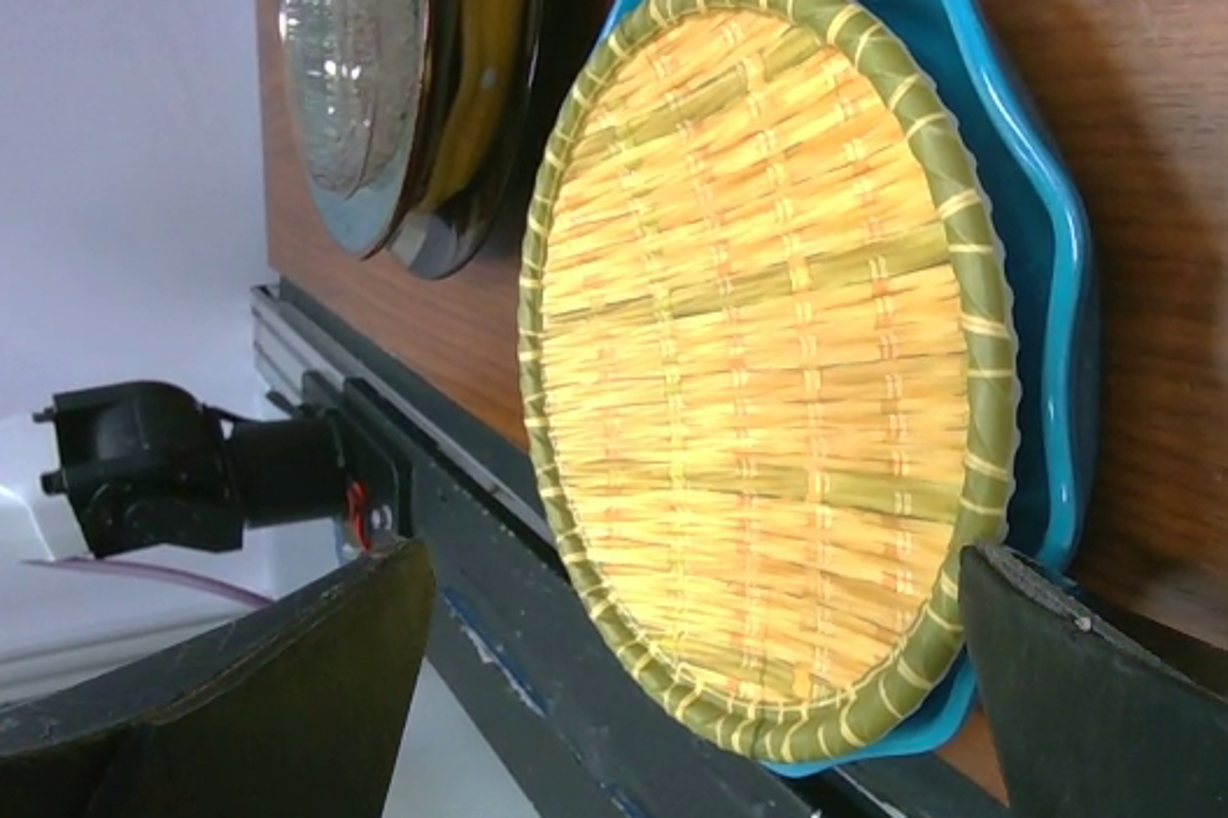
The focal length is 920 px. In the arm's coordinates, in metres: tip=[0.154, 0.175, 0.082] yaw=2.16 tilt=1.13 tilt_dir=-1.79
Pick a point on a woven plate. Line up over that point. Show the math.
Woven plate: pixel (763, 360)
Spot straight below the gripper: (900, 513)
Offset right in the picture ≈ -0.049 m
Offset up in the picture ≈ 0.027 m
Picture right, in the arm's axes = (cos(yaw), sin(yaw)) = (cos(2.16), sin(2.16)) = (-0.556, 0.831)
Picture up, in the arm's axes = (-sin(yaw), cos(yaw)) = (-0.831, -0.556)
Move = offset right · picture right + offset up · picture up = -0.049 · (-0.556, 0.831) + 0.027 · (-0.831, -0.556) = (0.005, -0.056) m
Goal = tip + move = (0.154, 0.175) + (0.005, -0.056) = (0.159, 0.119) m
Length of the move = √(0.005² + (-0.056)²) = 0.056 m
Lined up before moving (within 0.02 m)? 0.056 ≥ 0.02, so no
